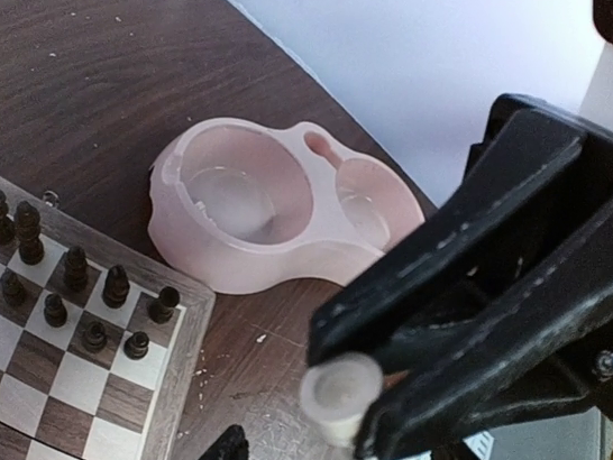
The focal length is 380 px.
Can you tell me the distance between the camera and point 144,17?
0.41 m

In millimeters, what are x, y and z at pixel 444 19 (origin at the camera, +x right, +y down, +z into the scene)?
(192, -308, 466)

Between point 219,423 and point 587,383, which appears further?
point 219,423

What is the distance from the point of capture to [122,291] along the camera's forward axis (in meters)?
0.20

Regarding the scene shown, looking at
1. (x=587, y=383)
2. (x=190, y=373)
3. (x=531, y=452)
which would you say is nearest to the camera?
(x=587, y=383)

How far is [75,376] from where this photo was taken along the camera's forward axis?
0.615 ft

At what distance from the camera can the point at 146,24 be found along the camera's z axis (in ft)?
1.35

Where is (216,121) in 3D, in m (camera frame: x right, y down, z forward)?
(-0.080, -0.095, 0.318)

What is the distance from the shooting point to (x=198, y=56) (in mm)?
431

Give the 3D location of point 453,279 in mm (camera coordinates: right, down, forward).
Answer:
(28, 9, 68)

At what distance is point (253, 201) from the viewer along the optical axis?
36.1 centimetres

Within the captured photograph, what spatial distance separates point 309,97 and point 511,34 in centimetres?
30.5

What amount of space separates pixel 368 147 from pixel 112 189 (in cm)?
36.4

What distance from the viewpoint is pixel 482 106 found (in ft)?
1.65

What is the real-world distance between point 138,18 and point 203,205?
0.995 feet

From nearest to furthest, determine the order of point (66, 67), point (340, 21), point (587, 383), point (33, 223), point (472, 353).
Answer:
point (472, 353) < point (587, 383) < point (33, 223) < point (66, 67) < point (340, 21)

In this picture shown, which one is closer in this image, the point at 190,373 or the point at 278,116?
the point at 190,373

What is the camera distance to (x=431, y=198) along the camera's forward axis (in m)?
0.61

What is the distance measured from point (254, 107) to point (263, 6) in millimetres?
293

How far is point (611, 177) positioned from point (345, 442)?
0.08 meters

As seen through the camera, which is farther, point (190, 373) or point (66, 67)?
point (66, 67)

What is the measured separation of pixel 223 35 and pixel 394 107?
28.7cm

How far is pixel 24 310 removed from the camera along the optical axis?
0.19 m
